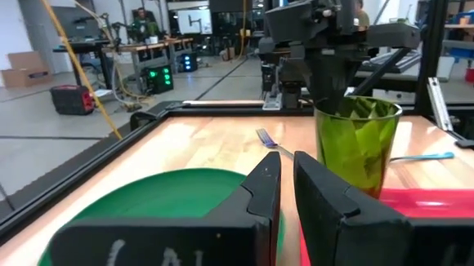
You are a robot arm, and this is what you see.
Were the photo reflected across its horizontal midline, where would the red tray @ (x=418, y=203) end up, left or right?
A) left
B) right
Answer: B) right
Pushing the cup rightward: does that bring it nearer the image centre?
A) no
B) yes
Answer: A) no
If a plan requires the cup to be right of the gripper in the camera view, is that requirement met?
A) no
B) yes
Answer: B) yes
